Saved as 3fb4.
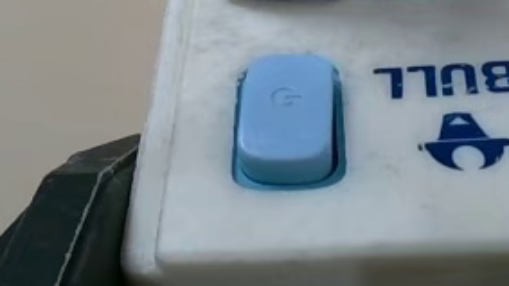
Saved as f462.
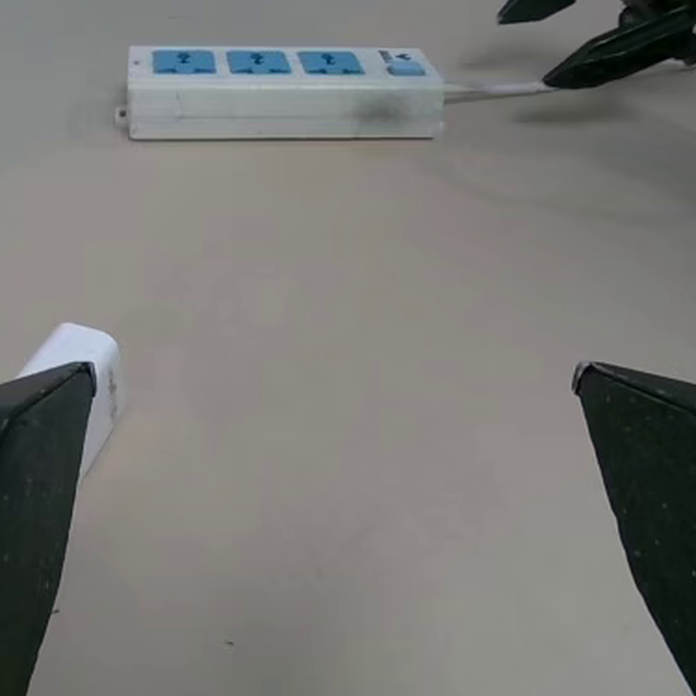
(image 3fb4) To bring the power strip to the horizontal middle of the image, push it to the left.
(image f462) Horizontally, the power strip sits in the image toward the left.
